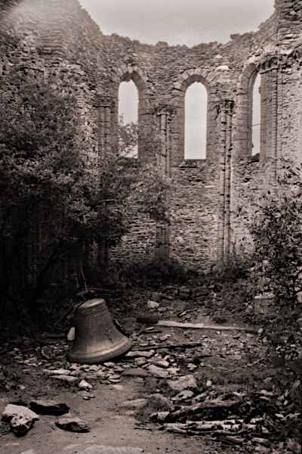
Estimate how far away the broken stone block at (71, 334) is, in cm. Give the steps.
Endpoints: (71, 327), (70, 341)
Real span ≈ 31.1 cm
Span in pixels = √((71 − 70)² + (341 − 327)²) = 14 px
Focal length ≈ 410 px
Distance = focal length × real span ÷ span in pixels = 410 × 31.1 ÷ 14 = 910.8 cm
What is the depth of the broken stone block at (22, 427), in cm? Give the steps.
Endpoints: (9, 423), (33, 423)
Real span ≈ 29.8 cm
Span in pixels = 33 − 9 = 24 px
Distance = focal length × real span ÷ span in pixels = 410 × 29.8 ÷ 24 = 509.1 cm
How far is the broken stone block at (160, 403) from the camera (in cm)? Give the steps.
Endpoints: (147, 405), (174, 405)
Real span ≈ 37.4 cm
Span in pixels = 174 − 147 = 27 px
Distance = focal length × real span ÷ span in pixels = 410 × 37.4 ÷ 27 = 567.9 cm
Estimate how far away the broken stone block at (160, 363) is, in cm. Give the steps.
Endpoints: (150, 361), (169, 364)
Real span ≈ 35.4 cm
Span in pixels = √((169 − 150)² + (364 − 361)²) = 19 px
Distance = focal length × real span ÷ span in pixels = 410 × 35.4 ÷ 19 = 763.9 cm
